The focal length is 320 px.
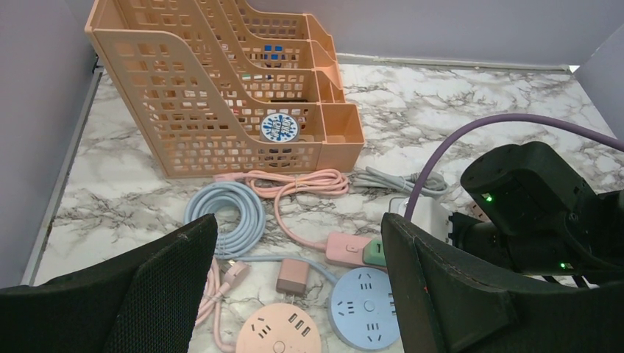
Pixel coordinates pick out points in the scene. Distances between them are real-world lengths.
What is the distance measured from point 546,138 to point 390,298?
0.529 m

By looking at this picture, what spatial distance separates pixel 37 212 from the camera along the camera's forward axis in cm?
49.1

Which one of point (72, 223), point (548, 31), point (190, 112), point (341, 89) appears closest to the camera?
point (190, 112)

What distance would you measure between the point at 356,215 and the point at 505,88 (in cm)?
51.7

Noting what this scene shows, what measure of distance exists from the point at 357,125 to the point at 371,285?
0.835ft

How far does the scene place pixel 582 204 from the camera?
0.808 feet

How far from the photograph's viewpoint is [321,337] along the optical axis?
439 millimetres

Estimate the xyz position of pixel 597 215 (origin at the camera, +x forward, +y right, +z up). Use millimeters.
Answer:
(248, 223, -28)

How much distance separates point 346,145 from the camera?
0.499m

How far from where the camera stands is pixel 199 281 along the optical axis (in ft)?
0.412

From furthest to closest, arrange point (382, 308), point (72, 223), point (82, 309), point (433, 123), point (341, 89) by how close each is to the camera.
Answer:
point (433, 123) > point (341, 89) > point (72, 223) > point (382, 308) > point (82, 309)

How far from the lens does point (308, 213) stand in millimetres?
527

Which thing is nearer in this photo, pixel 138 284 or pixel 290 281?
pixel 138 284

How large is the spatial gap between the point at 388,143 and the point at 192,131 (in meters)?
0.364

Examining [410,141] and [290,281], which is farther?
[410,141]

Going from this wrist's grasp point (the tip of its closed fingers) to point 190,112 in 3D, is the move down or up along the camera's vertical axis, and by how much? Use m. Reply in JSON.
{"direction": "up", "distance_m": 0.104}

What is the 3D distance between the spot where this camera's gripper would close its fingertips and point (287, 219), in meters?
0.372

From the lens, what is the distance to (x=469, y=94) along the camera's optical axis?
72.4 centimetres

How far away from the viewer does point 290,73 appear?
573 millimetres

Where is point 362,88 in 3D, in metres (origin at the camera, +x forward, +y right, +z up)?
(0.686, 0.102, 0.198)

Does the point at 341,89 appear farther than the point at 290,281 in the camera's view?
Yes

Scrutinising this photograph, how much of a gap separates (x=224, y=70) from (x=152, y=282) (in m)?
0.412

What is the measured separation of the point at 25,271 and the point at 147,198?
0.183 m

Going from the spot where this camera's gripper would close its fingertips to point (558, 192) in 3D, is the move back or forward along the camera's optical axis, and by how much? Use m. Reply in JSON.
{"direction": "forward", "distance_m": 0.089}

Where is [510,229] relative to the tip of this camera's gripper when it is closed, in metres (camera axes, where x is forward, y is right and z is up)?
(0.123, 0.175, -0.023)

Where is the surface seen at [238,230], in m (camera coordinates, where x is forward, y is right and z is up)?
(0.458, -0.109, -0.072)

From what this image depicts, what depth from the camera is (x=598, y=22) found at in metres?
0.732
